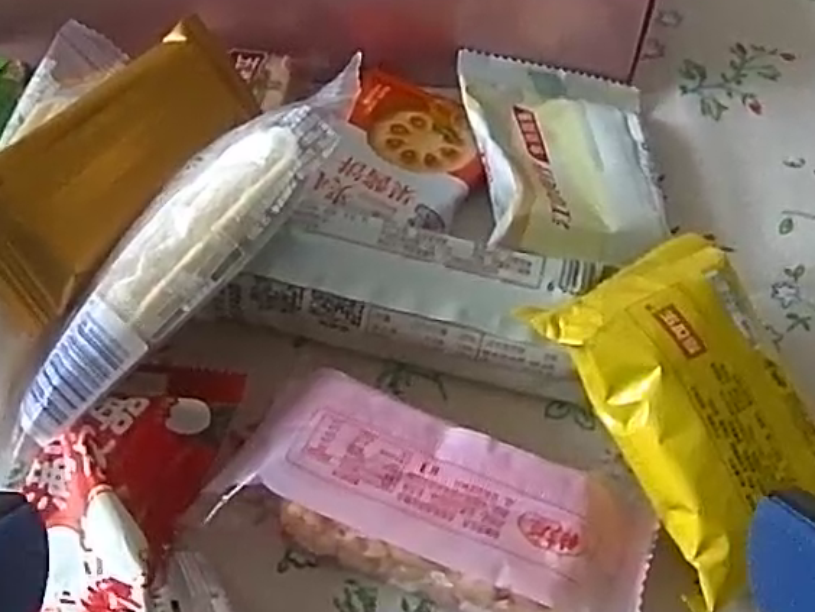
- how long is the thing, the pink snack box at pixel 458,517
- 9.6 centimeters
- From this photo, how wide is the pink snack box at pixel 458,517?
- 4.0 centimeters
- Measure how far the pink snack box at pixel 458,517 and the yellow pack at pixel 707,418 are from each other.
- 6.2 centimeters
